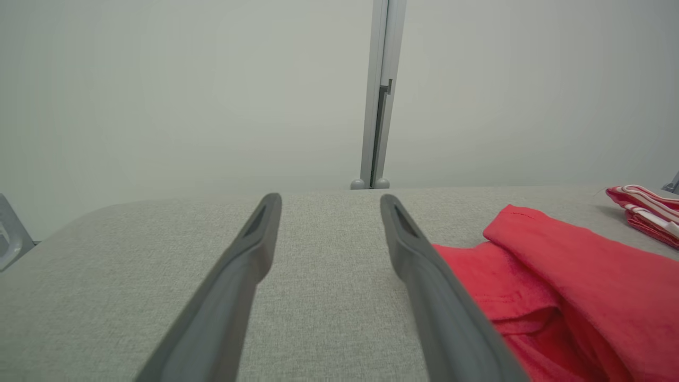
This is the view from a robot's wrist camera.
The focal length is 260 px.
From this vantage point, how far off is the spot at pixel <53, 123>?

23.2 inches, roughly.

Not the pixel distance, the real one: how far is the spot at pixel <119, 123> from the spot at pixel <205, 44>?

roughly 11.4 inches

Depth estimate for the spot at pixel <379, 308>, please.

Looks like 8.9 inches.

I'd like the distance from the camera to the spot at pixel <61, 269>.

10.6 inches, roughly.

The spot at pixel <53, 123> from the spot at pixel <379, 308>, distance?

Roughly 33.2 inches.

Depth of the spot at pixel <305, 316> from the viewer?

Approximately 8.6 inches.

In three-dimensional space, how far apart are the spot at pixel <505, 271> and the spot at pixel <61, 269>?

Roughly 17.5 inches in a straight line.

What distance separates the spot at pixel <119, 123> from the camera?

About 23.8 inches.

